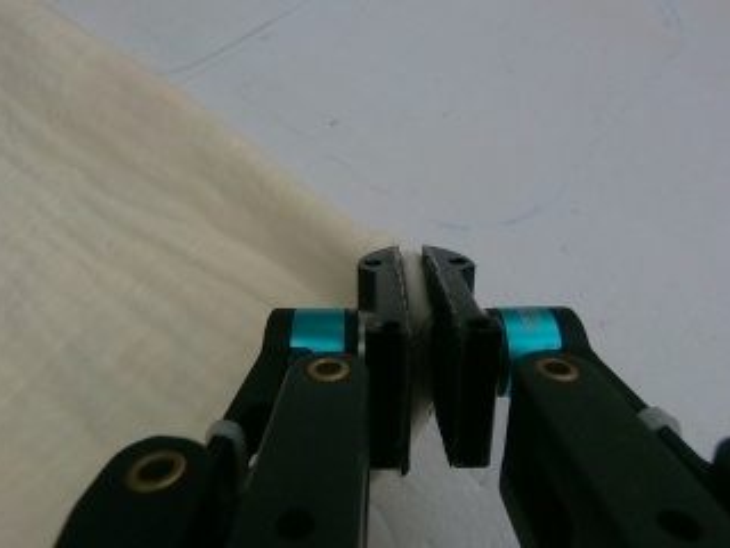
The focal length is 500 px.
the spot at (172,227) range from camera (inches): 5.8
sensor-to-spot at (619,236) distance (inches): 6.1
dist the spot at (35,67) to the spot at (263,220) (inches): 4.7
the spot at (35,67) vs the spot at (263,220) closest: spot at (263,220)
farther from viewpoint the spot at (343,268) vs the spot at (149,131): spot at (149,131)
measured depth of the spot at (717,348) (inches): 5.4
